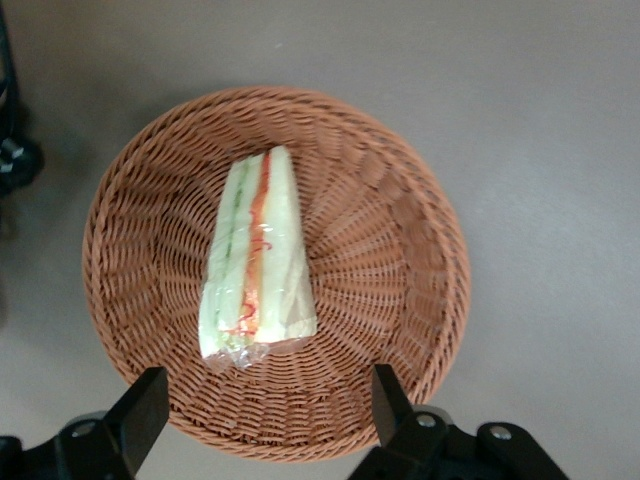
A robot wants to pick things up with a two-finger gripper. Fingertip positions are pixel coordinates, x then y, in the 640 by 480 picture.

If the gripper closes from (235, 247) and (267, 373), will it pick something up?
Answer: No

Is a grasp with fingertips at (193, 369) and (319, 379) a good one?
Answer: No

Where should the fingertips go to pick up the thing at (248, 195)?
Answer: [[186, 295], [312, 300]]

